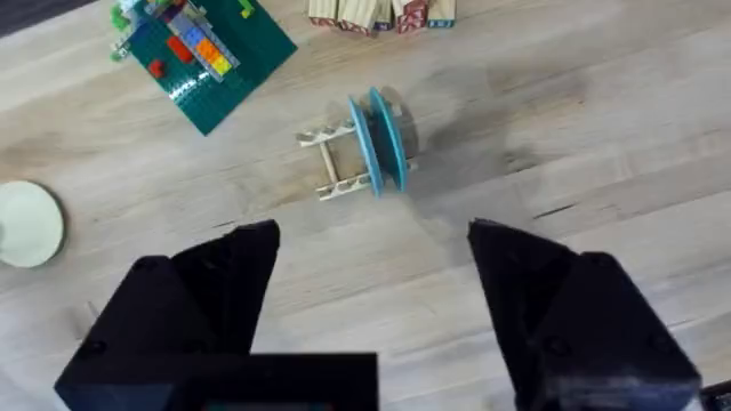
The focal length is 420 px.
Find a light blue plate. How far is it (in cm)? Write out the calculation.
Location: (356, 113)
Edge pixels: (353, 102), (380, 191)
Apparent size = √((380 - 353)² + (191 - 102)²) = 93 px
True size ≈ 9.3 cm
Distance from the camera = focal length × true size / apparent size = 420 × 9.3 / 93 = 42.0 cm
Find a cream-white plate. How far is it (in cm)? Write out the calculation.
Location: (31, 218)
Edge pixels: (31, 183), (31, 266)
Apparent size = 266 - 183 = 83 px
True size ≈ 11.1 cm
Distance from the camera = focal length × true size / apparent size = 420 × 11.1 / 83 = 56.2 cm
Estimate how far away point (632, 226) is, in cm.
48.8
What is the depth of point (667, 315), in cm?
49.3
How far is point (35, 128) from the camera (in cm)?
54.4
